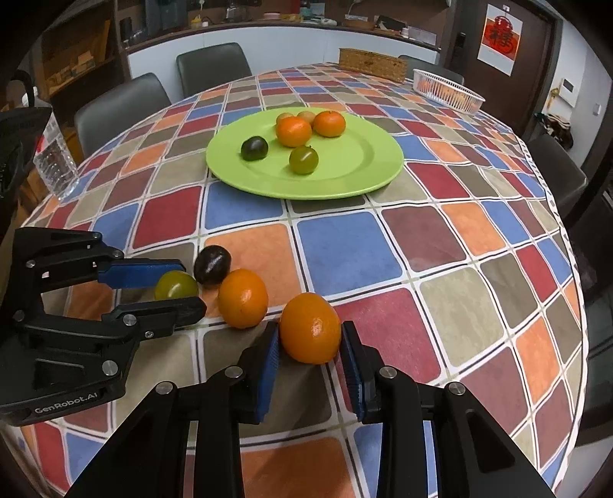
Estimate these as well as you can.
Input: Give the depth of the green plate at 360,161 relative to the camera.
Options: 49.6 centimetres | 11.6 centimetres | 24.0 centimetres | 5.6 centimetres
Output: 24.0 centimetres
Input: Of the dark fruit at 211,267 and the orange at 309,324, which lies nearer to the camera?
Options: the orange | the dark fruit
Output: the orange
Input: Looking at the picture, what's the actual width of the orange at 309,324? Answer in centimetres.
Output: 3.0 centimetres.
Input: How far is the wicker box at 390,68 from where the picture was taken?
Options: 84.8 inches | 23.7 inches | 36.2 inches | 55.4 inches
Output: 23.7 inches
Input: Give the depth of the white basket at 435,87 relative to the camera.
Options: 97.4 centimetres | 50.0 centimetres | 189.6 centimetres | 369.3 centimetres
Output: 50.0 centimetres
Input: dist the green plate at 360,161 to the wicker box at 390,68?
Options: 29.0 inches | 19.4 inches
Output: 29.0 inches
